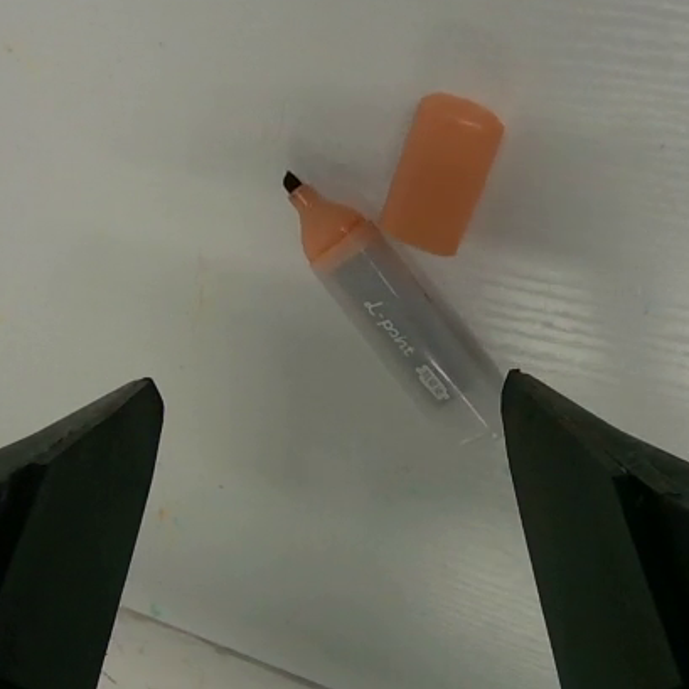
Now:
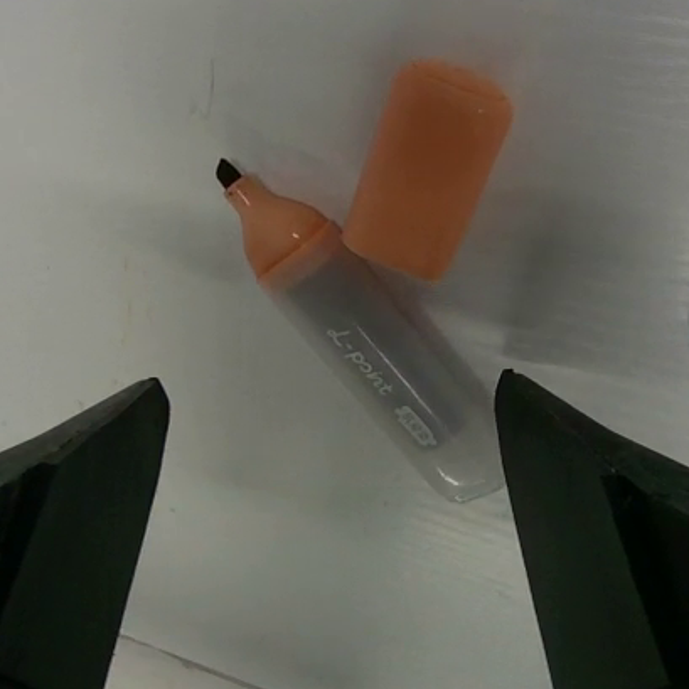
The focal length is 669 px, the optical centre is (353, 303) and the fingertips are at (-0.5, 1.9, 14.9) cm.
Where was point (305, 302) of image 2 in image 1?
[347, 281]
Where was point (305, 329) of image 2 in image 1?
[345, 303]
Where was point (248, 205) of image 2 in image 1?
[306, 205]
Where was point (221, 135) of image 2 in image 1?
[287, 154]
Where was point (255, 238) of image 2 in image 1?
[310, 232]
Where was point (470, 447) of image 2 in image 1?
[475, 403]
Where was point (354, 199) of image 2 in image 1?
[386, 201]
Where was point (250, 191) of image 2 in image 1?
[308, 195]
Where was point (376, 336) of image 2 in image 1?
[402, 307]
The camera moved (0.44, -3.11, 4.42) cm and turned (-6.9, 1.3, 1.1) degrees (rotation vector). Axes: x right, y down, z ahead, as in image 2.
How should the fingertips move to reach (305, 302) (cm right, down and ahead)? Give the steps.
Match in image 1: (347, 281)
Lens distortion: small
With the camera's turn undone = (347, 281) rotated by (6.9, -1.3, -1.1) degrees = (330, 200)
Parallax in y = 200 - 302 = -102 px
Pixels from centre = 200 - 303 = -103 px
Depth = (focal length × move down - pixels from centre × move ahead) / parallax = (669 × (-3.11) - (-103) × 4.42) / (-102) = (-2080.59 - (-455.26)) / (-102) = -1625.33 / (-102) = 15.9 cm
Right of the camera = (x - centre x) × depth / focal length = (305 - 353) × 15.9 / 669 = -1.1 cm
Down from the camera = (y - centre y) × depth / focal length = (302 - 303) × 15.9 / 669 = 0.0 cm
Offset = (right, down, depth) - fingertips = (-1.1, 0.0, 15.9) - (-0.5, 1.9, 14.9) = (-0.6, -1.9, 1.0) cm
Between the fingers? no
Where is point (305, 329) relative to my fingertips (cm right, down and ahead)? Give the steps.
Match in image 1: (345, 303)
Lens distortion: small
With the camera's turn undone = (345, 303) rotated by (6.9, -1.3, -1.1) degrees = (329, 222)
Parallax in y = 222 - 329 = -107 px
Pixels from centre = 222 - 303 = -81 px
Depth = (focal length × move down - pixels from centre × move ahead) / parallax = (669 × (-3.11) - (-81) × 4.42) / (-107) = (-2080.59 - (-358.02)) / (-107) = -1722.57 / (-107) = 16.1 cm
Right of the camera = (x - centre x) × depth / focal length = (305 - 353) × 16.1 / 669 = -1.2 cm
Down from the camera = (y - centre y) × depth / focal length = (329 - 303) × 16.1 / 669 = 0.6 cm
Offset = (right, down, depth) - fingertips = (-1.2, 0.6, 16.1) - (-0.5, 1.9, 14.9) = (-0.7, -1.3, 1.2) cm
Between the fingers? no
